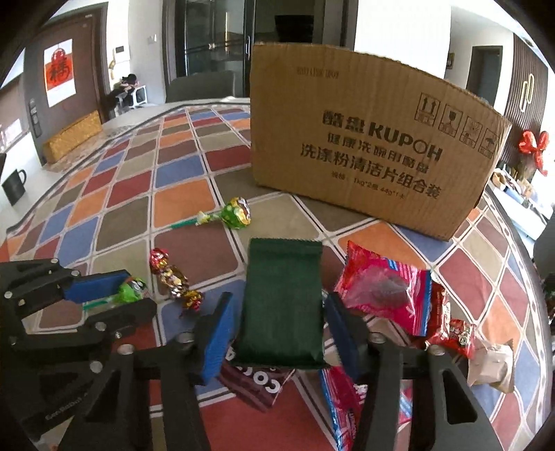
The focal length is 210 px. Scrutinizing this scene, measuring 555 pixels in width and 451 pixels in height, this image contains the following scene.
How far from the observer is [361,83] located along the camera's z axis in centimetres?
11.7

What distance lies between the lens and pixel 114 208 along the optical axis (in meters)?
0.203

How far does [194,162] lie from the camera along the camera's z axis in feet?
0.895

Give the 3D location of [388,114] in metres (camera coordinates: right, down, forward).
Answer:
(0.080, -0.093, 0.126)

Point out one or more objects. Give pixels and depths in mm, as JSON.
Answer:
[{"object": "dark green packet", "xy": [282, 301], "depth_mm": 117}]

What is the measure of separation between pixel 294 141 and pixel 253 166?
5.5cm

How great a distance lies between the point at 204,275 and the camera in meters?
0.151

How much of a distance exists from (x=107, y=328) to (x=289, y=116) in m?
0.197

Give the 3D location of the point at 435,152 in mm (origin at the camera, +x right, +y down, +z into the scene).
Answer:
(124, -69, 128)

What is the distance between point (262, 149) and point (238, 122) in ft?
0.911

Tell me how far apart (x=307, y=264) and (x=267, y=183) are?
0.385 ft

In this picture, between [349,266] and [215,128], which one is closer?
[349,266]

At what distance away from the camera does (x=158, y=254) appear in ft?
0.465

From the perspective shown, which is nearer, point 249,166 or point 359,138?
point 359,138

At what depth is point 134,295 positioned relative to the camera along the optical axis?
112mm

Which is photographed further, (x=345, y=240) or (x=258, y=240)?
(x=345, y=240)

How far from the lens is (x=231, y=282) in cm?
14.9

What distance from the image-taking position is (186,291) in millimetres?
129
